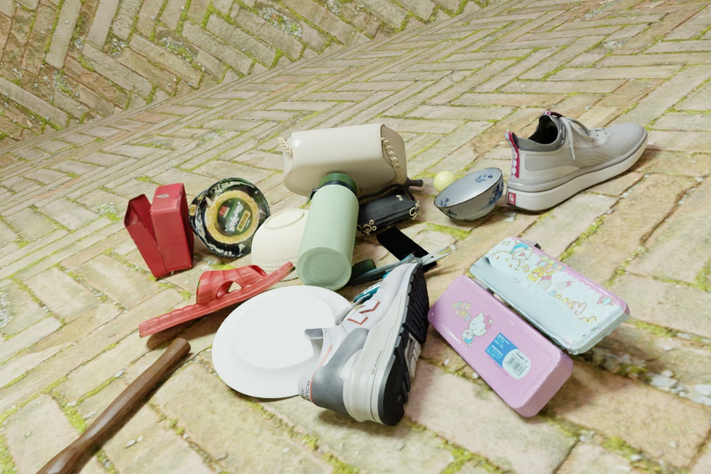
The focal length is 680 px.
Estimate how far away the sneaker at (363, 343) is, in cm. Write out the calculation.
Edges: (393, 268), (393, 426)
True size parallel to the image plane ≈ 17.9 cm
Size in the image = 426 − 268 = 158 px
Depth = focal length × true size / size in the image = 680 × 17.9 / 158 = 77.0 cm
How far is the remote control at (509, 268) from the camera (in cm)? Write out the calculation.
Edges: (472, 265), (544, 265)
True size parallel to the image plane ≈ 9.3 cm
Size in the image = 544 − 472 = 72 px
Depth = focal length × true size / size in the image = 680 × 9.3 / 72 = 87.8 cm
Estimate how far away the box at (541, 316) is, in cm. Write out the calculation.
Edges: (618, 296), (510, 408)
True size parallel to the image plane ≈ 16.5 cm
Size in the image = √((618 − 510)² + (408 − 296)²) = 156 px
Depth = focal length × true size / size in the image = 680 × 16.5 / 156 = 71.9 cm
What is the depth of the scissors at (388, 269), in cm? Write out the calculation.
Edges: (352, 301), (454, 245)
True size parallel to the image plane ≈ 15.8 cm
Size in the image = √((454 − 352)² + (301 − 245)²) = 116 px
Depth = focal length × true size / size in the image = 680 × 15.8 / 116 = 92.6 cm
